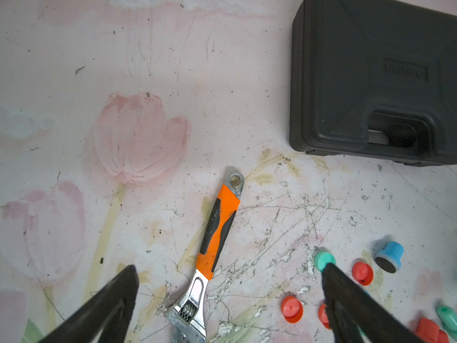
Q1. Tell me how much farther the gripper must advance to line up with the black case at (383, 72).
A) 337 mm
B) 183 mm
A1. B)

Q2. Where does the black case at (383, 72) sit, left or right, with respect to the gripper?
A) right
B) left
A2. A)

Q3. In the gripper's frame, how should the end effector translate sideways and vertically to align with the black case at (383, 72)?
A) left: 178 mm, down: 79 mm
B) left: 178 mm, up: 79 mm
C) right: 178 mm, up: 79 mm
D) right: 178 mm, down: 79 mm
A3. C)

